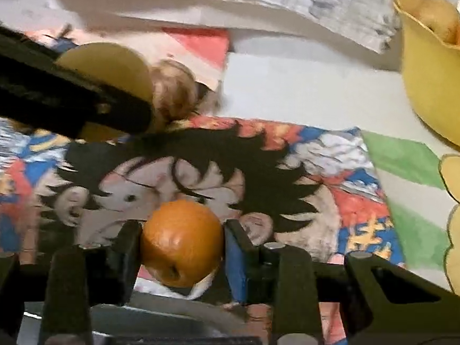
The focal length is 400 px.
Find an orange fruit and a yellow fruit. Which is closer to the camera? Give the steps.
Orange fruit: pixel (181, 236), depth ≈ 12.9 cm
Yellow fruit: pixel (117, 66), depth ≈ 20.2 cm
Compare the depths: 12.9 < 20.2
Closer: orange fruit
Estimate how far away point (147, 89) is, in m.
0.21
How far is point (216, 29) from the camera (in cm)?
44.2
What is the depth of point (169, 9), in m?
0.43
